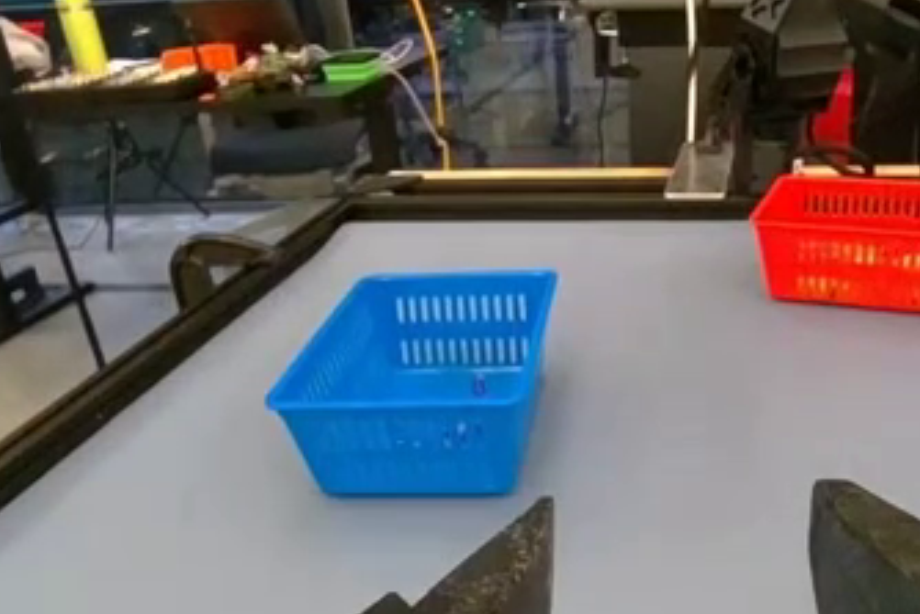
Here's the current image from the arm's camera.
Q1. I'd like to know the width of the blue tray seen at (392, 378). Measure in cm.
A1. About 11.7 cm across.

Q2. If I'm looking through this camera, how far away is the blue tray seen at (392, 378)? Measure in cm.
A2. The blue tray seen at (392, 378) sits about 50.5 cm away.

